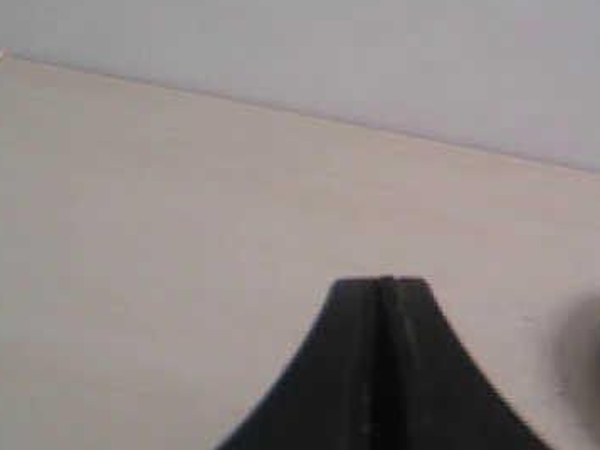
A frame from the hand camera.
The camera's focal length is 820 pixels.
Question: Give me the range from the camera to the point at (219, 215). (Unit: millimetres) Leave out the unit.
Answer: 562

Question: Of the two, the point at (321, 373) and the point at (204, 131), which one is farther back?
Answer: point at (204, 131)

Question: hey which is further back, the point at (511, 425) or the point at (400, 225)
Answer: point at (400, 225)

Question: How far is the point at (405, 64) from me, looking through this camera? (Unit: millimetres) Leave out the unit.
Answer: 672

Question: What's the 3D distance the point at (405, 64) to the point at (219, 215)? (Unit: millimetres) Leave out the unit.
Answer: 219

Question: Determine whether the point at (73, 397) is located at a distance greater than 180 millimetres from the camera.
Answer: Yep

